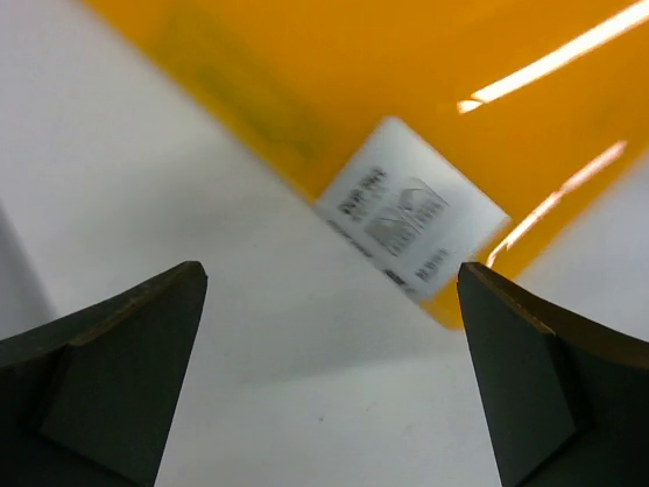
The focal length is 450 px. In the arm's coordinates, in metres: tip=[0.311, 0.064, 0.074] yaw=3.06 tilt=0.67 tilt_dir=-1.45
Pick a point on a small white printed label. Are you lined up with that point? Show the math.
Small white printed label: at (400, 203)
Where the gripper would land if it went straight down: (360, 213)
Gap right in the picture ≈ 0.020 m
Gap up in the picture ≈ 0.007 m
Picture right, in the arm's axes = (cos(yaw), sin(yaw)) = (cos(3.06), sin(3.06)) = (-0.997, 0.082)
Picture up, in the arm's axes = (-sin(yaw), cos(yaw)) = (-0.082, -0.997)
Move = gap right × picture right + gap up × picture up = 0.020 × (-0.997, 0.082) + 0.007 × (-0.082, -0.997) = (-0.021, -0.005) m
Goal = tip + move = (0.311, 0.064) + (-0.021, -0.005) = (0.290, 0.059) m
Distance to move = √((-0.021)² + (-0.005)²) = 0.022 m
Lined up (within 0.02 m)? 0.022 ≥ 0.02, so no
